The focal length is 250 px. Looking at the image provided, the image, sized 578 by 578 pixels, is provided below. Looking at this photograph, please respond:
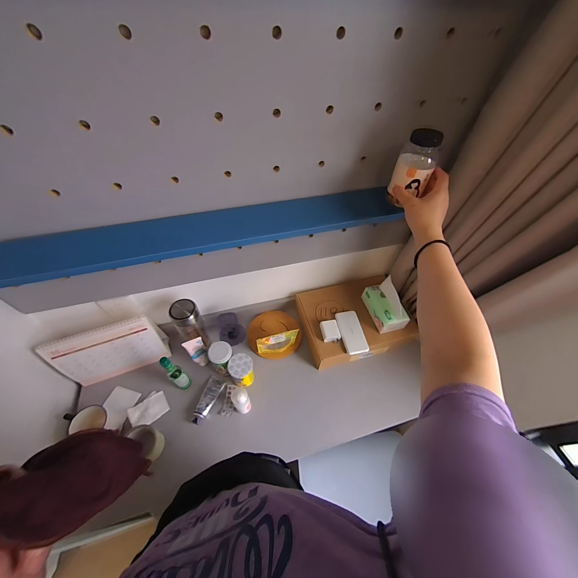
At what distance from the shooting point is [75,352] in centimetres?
69.7

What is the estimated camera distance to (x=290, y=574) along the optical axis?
8.04 inches

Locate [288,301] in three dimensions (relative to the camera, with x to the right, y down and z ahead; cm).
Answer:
(-0.2, 4.7, 97.9)

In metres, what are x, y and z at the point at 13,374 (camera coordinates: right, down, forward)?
(-0.667, 0.206, 0.613)

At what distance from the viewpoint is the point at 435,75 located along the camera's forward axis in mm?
470

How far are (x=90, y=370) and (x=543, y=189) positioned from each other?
1.184 meters

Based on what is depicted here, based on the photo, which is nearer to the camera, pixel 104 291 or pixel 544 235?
pixel 544 235

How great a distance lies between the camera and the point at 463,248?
64.7 centimetres

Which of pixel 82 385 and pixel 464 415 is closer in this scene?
pixel 464 415

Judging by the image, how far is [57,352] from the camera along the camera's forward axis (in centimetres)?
67.9

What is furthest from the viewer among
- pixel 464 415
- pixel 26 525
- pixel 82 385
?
pixel 82 385

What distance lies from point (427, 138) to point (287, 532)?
0.598 m

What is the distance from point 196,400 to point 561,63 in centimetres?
107.2

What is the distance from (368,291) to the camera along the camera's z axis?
84.9cm

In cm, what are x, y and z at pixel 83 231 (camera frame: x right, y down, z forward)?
(-43.7, -12.3, 53.8)

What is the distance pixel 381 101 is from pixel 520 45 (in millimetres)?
265

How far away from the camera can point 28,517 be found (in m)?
0.178

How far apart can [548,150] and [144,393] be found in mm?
1125

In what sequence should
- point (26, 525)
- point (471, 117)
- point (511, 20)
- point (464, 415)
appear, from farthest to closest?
point (471, 117) > point (511, 20) > point (464, 415) > point (26, 525)

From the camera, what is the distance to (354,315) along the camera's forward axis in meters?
0.848

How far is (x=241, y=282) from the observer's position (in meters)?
0.897

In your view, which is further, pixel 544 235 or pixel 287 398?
pixel 287 398

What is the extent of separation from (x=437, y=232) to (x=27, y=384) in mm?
1018
